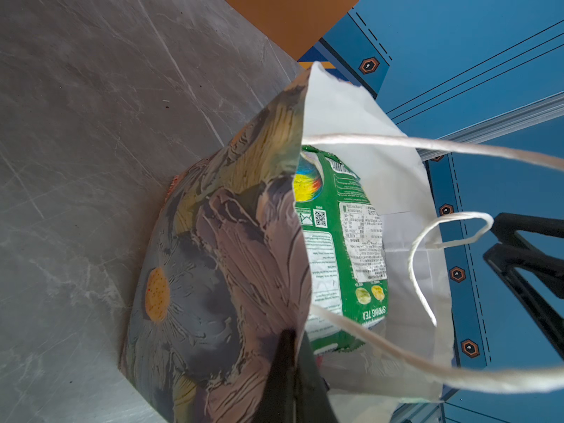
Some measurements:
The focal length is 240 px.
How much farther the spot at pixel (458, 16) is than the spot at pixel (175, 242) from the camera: 11.2 inches.
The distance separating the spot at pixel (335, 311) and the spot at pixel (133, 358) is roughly 7.2 inches.
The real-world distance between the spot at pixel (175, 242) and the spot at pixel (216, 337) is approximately 2.4 inches.
